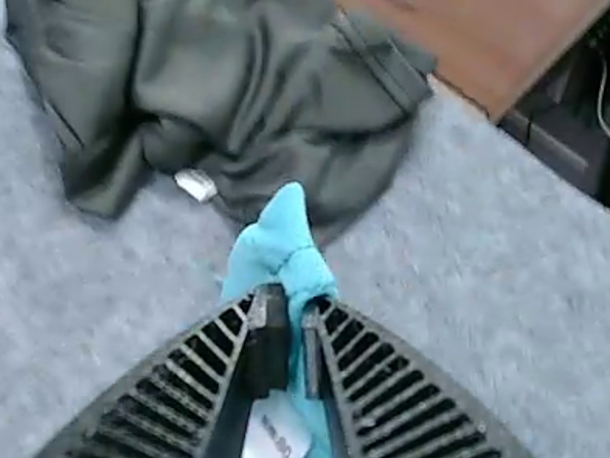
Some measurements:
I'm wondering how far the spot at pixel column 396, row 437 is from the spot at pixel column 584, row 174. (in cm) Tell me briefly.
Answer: 123.9 cm or so.
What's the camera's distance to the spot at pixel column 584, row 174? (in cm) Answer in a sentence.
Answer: The depth is 123.0 cm.
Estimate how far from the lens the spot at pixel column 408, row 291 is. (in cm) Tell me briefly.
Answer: Approximately 34.1 cm.
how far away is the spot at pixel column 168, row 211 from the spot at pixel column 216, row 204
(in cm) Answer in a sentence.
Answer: They're about 2.2 cm apart.
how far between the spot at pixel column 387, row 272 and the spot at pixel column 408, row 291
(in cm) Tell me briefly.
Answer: Around 1.4 cm, point to point.
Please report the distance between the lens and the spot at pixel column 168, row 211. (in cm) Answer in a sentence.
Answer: The camera is 31.5 cm from the spot at pixel column 168, row 211.
